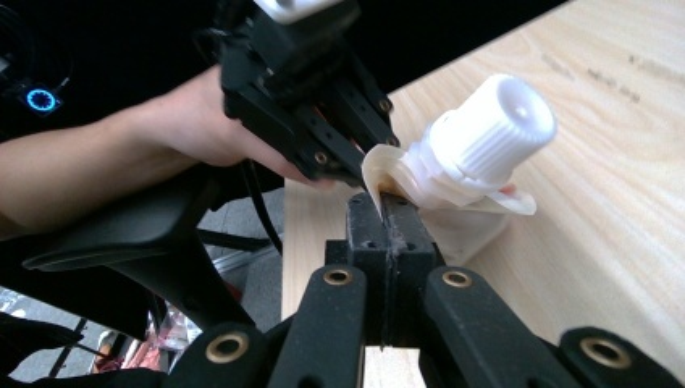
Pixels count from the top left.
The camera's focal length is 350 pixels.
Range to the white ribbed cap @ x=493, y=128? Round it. The white ribbed cap @ x=493, y=128 sits about 8 cm away.
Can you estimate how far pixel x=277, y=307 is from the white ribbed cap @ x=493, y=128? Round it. Roughly 109 cm in a straight line.
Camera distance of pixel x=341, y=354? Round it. It's 5 cm away.
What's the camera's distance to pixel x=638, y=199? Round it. Somewhere near 18 cm.
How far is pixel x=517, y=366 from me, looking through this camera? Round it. 5 cm or so.
